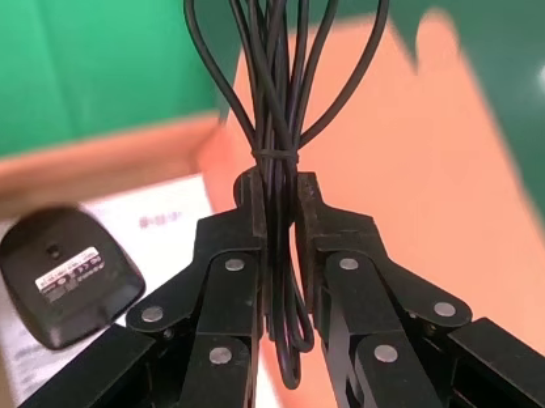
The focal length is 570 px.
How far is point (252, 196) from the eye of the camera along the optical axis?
0.469 feet

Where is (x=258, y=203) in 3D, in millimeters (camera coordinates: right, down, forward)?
(-4, 0, 139)

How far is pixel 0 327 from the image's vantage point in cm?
33.1

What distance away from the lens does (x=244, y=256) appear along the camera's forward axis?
118 millimetres

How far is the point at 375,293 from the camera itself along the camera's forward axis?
105mm

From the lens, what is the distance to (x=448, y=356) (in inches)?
3.87

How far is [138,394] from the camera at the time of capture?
9.1cm

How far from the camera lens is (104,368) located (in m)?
0.088

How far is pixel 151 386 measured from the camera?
9.5 cm

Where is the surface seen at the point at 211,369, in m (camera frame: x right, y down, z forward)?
(-0.009, 0.025, 0.087)

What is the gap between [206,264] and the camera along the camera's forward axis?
0.380 feet
